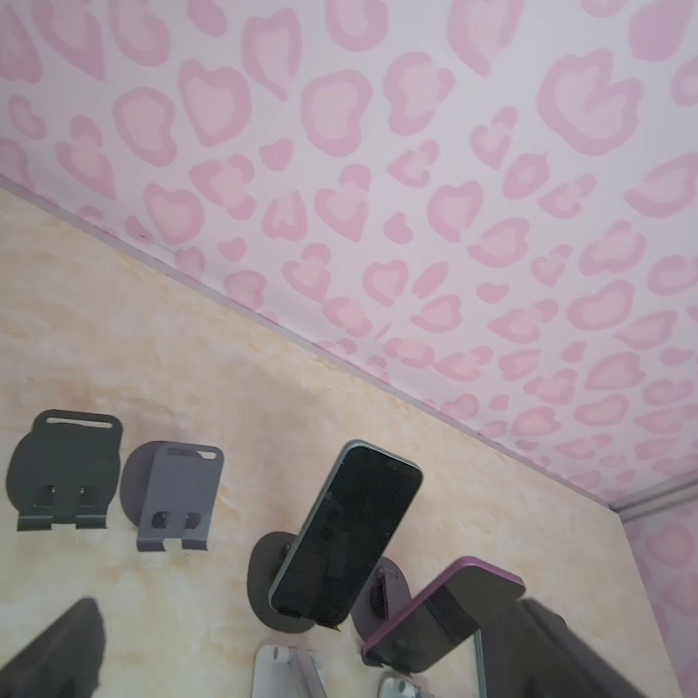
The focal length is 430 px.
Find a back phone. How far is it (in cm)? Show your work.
Location: (371, 484)
Edge pixels: (299, 617), (389, 453)
Span in pixels = √((389 − 299)² + (617 − 453)²) = 187 px
Physical span ≈ 14.7 cm
Distance = focal length × physical span ÷ span in pixels = 430 × 14.7 ÷ 187 = 33.8 cm
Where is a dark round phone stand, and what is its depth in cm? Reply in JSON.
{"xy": [270, 550], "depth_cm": 41.0}
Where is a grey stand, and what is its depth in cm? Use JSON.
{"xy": [173, 474], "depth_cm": 34.7}
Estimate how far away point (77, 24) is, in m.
0.39
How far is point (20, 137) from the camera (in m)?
0.47
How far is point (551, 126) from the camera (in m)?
0.40
